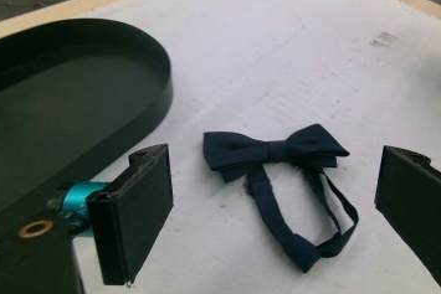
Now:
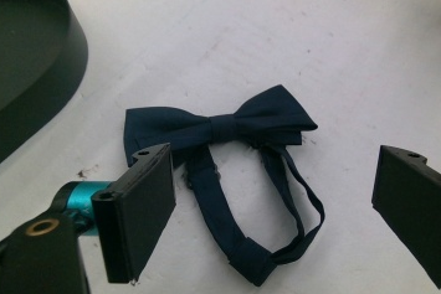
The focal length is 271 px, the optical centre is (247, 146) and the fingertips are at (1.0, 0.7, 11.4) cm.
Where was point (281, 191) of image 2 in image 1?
[322, 200]
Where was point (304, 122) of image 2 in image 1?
[339, 149]
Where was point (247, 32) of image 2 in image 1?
[290, 85]
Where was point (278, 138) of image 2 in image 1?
[319, 160]
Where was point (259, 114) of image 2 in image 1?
[303, 142]
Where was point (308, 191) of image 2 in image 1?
[343, 202]
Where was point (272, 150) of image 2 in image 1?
[314, 169]
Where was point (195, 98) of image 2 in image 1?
[252, 129]
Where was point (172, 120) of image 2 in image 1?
[238, 142]
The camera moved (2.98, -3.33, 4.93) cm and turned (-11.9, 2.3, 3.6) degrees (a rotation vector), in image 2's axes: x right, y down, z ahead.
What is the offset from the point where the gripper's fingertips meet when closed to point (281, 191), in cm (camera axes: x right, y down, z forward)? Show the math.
Match in image 1: (322, 200)
Lens distortion: small
Corrected for the turn = (322, 200) rotated by (11.9, -2.3, -3.6) degrees = (311, 138)
Shift in y = 138 - 191 = -53 px
Pixels from centre = 138 - 146 = -8 px
Depth = (focal length * move down - pixels from centre * move ahead) / shift = (271 * (-3.33) - (-8) * 4.93) / (-53) = (-902.43 - (-39.44)) / (-53) = -862.99 / (-53) = 16.3 cm
Right of the camera = (x - centre x) * depth / focal length = (281 - 247) * 16.3 / 271 = 2.0 cm
Down from the camera = (y - centre y) * depth / focal length = (191 - 146) * 16.3 / 271 = 2.7 cm
From the fingertips = (right, down, depth) - fingertips = (2.0, 2.7, 16.3) - (1.0, 0.7, 11.4) = (1.0, 2.0, 4.9) cm
Between the fingers? no
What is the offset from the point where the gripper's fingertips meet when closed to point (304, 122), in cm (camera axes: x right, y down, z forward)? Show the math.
Match in image 1: (339, 149)
Lens distortion: small
Corrected for the turn = (339, 149) rotated by (11.9, -2.3, -3.6) degrees = (327, 87)
Shift in y = 87 - 122 = -35 px
Pixels from centre = 87 - 146 = -59 px
Depth = (focal length * move down - pixels from centre * move ahead) / shift = (271 * (-3.33) - (-59) * 4.93) / (-35) = (-902.43 - (-290.87)) / (-35) = -611.56 / (-35) = 17.5 cm
Right of the camera = (x - centre x) * depth / focal length = (304 - 247) * 17.5 / 271 = 3.7 cm
Down from the camera = (y - centre y) * depth / focal length = (122 - 146) * 17.5 / 271 = -1.5 cm
From the fingertips = (right, down, depth) - fingertips = (3.7, -1.5, 17.5) - (1.0, 0.7, 11.4) = (2.7, -2.2, 6.1) cm
Between the fingers? no
